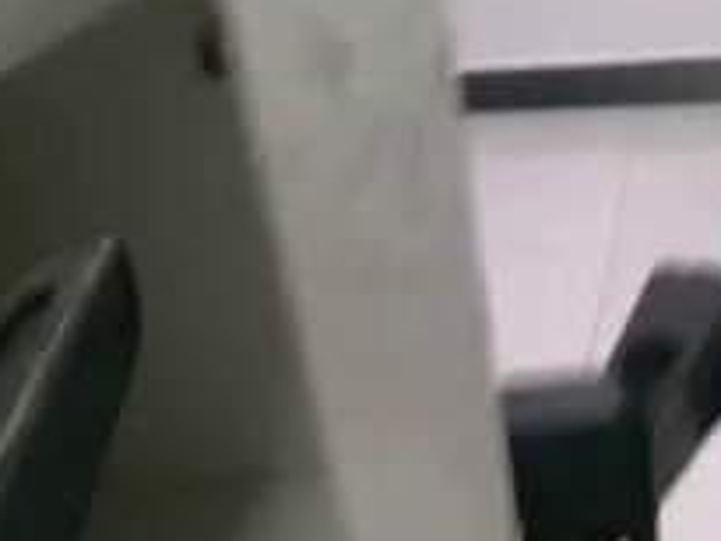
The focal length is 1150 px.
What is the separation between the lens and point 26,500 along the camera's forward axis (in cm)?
9.5

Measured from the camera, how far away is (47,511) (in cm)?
10.0

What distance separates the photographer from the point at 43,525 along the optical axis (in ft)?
0.32

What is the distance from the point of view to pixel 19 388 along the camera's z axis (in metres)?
0.10
